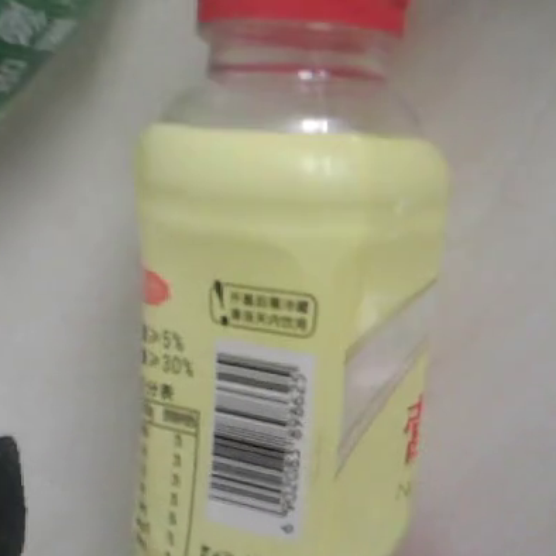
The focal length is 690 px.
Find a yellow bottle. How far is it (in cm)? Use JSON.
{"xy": [292, 191], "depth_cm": 11.3}
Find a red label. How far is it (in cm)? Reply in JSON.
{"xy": [157, 292], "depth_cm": 12.7}
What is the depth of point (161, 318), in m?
0.128
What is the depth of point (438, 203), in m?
0.131
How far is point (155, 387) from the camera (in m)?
0.131
